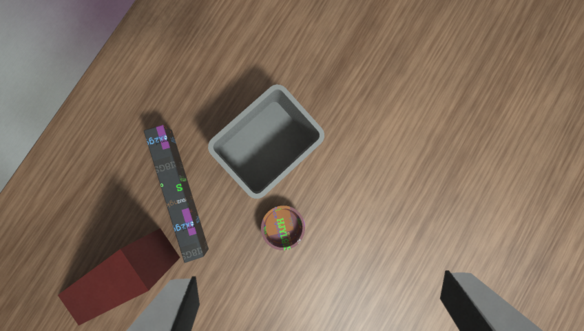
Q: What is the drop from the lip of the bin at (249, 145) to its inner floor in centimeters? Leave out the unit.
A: 5.5
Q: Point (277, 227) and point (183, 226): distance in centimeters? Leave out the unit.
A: 10.7
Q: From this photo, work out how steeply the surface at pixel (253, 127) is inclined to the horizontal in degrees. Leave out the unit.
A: 0
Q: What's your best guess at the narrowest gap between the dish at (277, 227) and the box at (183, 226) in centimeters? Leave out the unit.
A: 6.4
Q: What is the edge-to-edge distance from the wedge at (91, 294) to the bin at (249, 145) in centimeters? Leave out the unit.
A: 10.2
